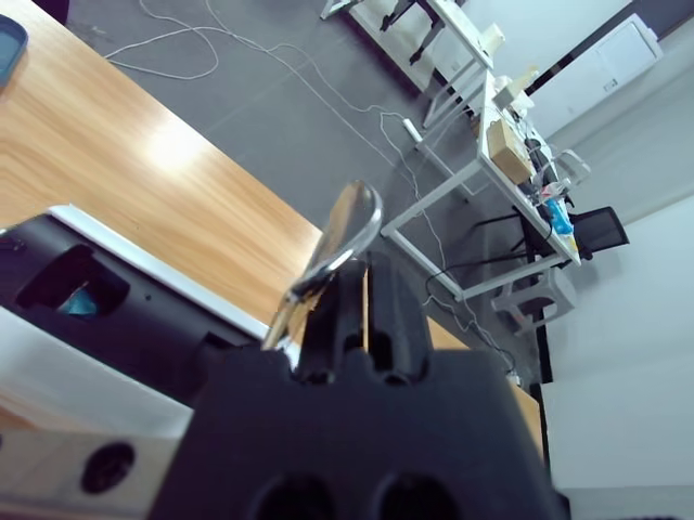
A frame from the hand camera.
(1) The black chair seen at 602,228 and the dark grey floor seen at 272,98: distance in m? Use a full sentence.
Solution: The distance from the black chair seen at 602,228 to the dark grey floor seen at 272,98 is 2.61 metres.
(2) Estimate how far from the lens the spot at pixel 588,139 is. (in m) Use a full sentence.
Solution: In camera coordinates, the spot at pixel 588,139 has a depth of 3.69 metres.
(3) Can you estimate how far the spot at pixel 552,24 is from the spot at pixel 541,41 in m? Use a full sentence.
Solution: The 3D distance between the spot at pixel 541,41 and the spot at pixel 552,24 comes to 0.17 metres.
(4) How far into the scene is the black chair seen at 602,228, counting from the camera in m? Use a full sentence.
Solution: In camera coordinates, the black chair seen at 602,228 has a depth of 2.53 metres.
